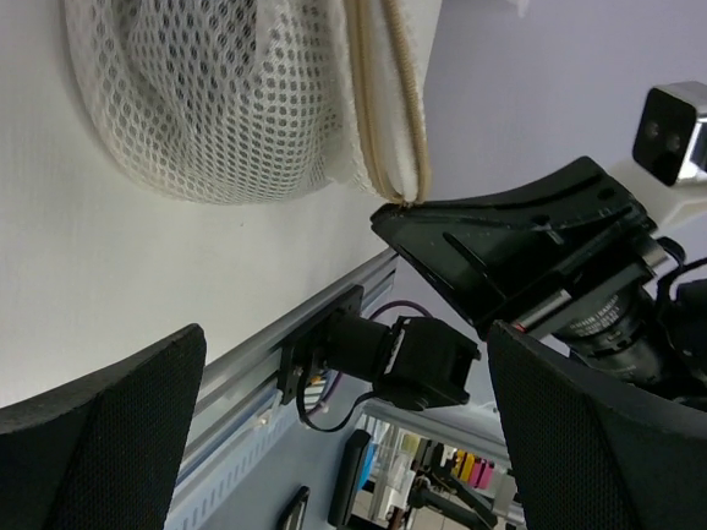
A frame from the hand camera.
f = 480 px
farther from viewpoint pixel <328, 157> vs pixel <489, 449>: pixel <489, 449>
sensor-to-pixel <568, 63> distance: 26 inches
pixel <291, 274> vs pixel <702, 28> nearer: pixel <291, 274>
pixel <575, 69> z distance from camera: 26 inches
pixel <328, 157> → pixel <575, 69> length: 23 inches
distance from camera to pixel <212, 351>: 12 inches
